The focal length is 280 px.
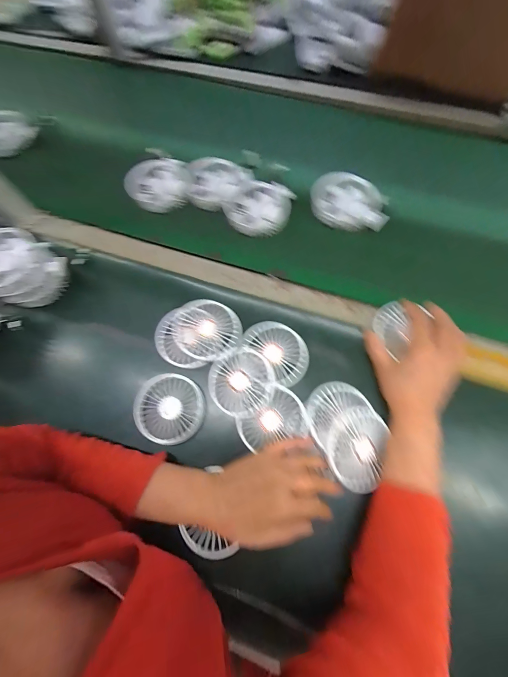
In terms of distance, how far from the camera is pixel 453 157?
527mm

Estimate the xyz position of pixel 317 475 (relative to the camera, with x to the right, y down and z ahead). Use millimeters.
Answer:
(75, 160, 328)

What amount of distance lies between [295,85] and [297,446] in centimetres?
69.4

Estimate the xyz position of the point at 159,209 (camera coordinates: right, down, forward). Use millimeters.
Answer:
(-164, -223, 484)

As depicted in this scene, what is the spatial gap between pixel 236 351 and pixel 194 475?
0.161 meters

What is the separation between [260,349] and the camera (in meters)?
0.395

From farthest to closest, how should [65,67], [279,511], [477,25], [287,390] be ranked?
[65,67], [477,25], [287,390], [279,511]

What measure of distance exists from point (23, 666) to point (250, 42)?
3.102 ft

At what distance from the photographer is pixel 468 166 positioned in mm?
523

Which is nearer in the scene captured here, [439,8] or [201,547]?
[201,547]

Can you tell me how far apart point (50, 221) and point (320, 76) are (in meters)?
0.591

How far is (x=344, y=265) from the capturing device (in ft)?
1.486

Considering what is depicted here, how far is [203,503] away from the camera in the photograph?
300 millimetres

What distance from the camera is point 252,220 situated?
0.467 m

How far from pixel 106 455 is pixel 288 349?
25.8 cm

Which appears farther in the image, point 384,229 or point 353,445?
point 384,229

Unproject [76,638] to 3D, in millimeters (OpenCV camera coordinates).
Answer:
(-109, 185, 172)

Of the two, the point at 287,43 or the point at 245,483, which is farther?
the point at 287,43

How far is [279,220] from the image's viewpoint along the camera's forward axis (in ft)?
1.519

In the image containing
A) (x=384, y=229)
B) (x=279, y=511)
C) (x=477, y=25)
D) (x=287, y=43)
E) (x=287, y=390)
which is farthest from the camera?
(x=287, y=43)

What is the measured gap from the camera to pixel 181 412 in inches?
14.85

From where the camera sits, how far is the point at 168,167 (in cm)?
49.8

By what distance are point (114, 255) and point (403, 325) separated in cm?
45.1
